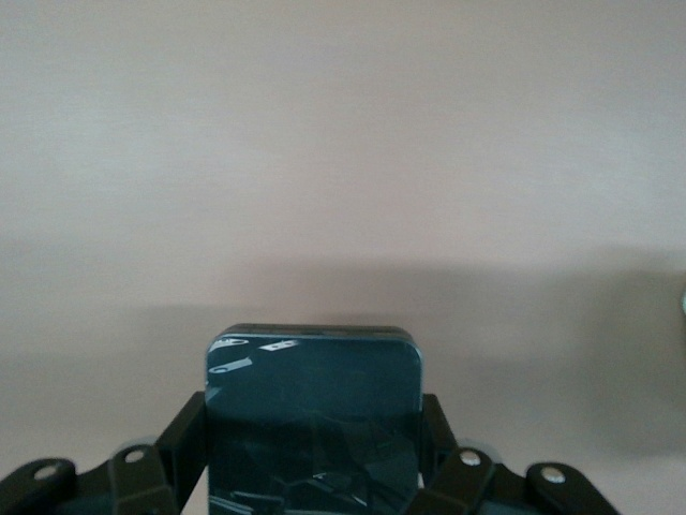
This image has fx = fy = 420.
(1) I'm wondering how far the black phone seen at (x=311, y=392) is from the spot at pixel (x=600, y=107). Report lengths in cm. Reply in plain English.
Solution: A string stretched from the spot at pixel (x=600, y=107) to the black phone seen at (x=311, y=392) would measure 23.3 centimetres.
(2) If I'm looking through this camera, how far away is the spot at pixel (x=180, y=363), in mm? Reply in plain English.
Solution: Looking through the camera, the spot at pixel (x=180, y=363) is about 236 millimetres away.
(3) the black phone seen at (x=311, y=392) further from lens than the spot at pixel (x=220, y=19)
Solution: no
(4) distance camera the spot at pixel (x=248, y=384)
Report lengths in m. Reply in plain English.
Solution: The spot at pixel (x=248, y=384) has a depth from the camera of 0.135 metres.
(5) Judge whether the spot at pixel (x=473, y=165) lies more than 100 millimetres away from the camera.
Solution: yes
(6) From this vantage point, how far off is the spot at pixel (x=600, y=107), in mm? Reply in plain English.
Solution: The estimated depth of the spot at pixel (x=600, y=107) from the camera is 240 millimetres.
